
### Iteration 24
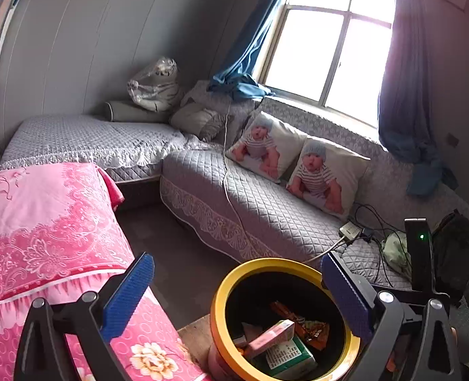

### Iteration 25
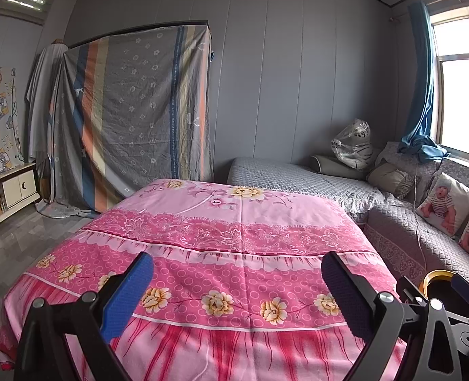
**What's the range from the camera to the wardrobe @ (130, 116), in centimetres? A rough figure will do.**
144

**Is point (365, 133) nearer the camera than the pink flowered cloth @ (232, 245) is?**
no

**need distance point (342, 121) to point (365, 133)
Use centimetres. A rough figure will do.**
34

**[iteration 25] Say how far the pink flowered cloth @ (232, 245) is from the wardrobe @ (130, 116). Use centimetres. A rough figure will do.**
148

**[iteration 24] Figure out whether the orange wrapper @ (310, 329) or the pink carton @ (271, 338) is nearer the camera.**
pink carton

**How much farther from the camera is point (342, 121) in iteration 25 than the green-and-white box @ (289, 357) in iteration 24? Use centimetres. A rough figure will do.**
168

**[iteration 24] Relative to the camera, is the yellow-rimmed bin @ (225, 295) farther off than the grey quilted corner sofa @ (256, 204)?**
no

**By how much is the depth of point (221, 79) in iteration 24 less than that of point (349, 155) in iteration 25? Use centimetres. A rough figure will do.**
24

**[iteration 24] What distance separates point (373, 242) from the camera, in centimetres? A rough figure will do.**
85

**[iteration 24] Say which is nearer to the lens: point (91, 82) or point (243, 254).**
point (243, 254)

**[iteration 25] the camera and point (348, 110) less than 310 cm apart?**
yes

